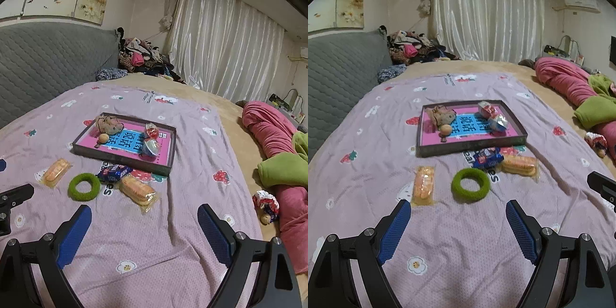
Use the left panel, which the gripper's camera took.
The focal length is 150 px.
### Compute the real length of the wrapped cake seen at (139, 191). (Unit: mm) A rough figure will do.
92 millimetres

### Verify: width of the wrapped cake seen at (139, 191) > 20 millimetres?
yep

